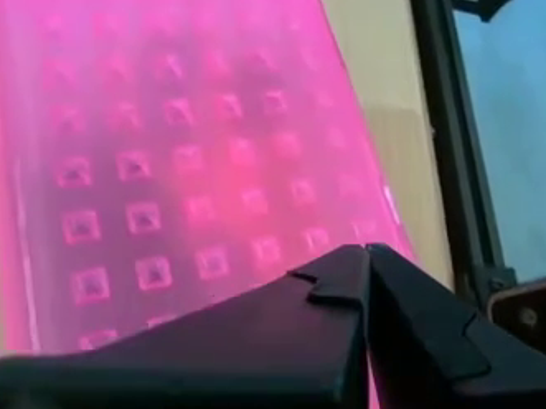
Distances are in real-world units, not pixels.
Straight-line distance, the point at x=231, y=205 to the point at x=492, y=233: 6.6 inches.
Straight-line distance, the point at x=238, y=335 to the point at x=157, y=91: 4.6 inches.
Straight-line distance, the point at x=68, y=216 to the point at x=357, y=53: 8.0 inches.
